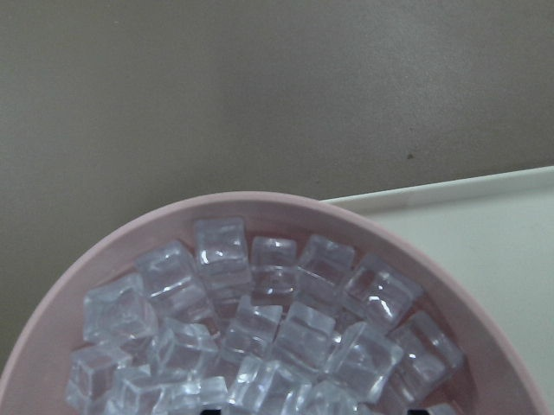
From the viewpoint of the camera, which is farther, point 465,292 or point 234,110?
point 234,110

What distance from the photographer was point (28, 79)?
324 mm

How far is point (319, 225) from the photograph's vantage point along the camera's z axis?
0.511 feet

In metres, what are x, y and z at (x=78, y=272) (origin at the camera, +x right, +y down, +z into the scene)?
(-0.082, 0.027, 0.164)

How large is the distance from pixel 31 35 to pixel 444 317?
0.373 meters

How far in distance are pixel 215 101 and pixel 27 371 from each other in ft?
0.616

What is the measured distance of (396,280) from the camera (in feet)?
0.509

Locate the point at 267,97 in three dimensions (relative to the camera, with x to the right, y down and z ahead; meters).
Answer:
(-0.007, -0.072, 0.264)

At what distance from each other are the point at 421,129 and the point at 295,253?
11.8 centimetres

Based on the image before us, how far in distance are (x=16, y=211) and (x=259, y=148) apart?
195 millimetres

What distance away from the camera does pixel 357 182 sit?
0.780 ft

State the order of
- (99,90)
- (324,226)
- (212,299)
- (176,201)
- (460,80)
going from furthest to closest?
(99,90) > (176,201) > (460,80) > (212,299) > (324,226)

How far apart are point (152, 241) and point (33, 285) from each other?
0.170 metres

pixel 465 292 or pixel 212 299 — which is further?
pixel 465 292

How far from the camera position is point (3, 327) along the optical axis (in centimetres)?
28.6

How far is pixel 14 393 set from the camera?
161 millimetres

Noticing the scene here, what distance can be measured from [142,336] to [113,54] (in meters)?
0.225

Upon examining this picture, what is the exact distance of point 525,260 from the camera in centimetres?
20.5

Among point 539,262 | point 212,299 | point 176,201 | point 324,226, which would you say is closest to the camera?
point 324,226

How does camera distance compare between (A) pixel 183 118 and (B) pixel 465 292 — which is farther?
(A) pixel 183 118

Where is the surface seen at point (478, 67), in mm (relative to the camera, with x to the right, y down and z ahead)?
(116, -81, 232)

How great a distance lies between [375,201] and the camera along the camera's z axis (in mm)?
230

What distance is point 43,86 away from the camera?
31.8 centimetres
